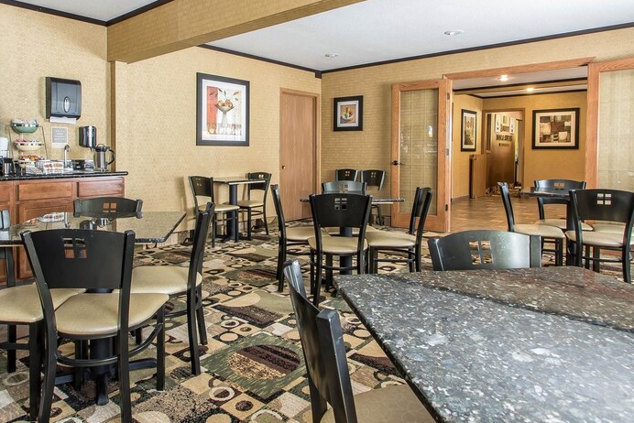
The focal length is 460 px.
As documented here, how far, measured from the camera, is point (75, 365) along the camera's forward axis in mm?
1941

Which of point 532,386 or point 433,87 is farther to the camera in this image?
point 433,87

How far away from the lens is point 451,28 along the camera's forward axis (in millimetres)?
5722

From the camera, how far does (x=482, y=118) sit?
40.9 ft

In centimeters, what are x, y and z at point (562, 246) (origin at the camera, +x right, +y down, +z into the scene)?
(231, 32, 464)

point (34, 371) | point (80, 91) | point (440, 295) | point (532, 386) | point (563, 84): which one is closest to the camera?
point (532, 386)

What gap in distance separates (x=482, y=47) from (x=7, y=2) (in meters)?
5.89

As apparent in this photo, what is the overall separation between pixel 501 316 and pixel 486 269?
24.6 inches

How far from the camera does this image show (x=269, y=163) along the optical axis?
24.8 ft

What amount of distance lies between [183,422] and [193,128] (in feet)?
15.6

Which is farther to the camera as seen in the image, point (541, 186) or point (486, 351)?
point (541, 186)

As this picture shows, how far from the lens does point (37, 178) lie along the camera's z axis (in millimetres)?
4094

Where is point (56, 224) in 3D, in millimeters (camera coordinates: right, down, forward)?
(-1525, 77, 2611)

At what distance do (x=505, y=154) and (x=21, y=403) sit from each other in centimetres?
1378

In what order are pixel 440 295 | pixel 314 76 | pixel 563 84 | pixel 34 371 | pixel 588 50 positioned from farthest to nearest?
pixel 563 84 → pixel 314 76 → pixel 588 50 → pixel 34 371 → pixel 440 295

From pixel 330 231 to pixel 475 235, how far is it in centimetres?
300

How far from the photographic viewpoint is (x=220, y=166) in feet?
22.1

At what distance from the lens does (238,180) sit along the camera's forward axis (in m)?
6.34

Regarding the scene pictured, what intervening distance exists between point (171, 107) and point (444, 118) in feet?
13.0

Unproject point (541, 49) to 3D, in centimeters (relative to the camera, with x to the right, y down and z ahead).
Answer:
(293, -214, 624)

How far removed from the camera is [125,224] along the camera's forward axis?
2612 millimetres

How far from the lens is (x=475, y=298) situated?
1456mm

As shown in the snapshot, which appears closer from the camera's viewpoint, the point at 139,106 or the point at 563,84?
the point at 139,106
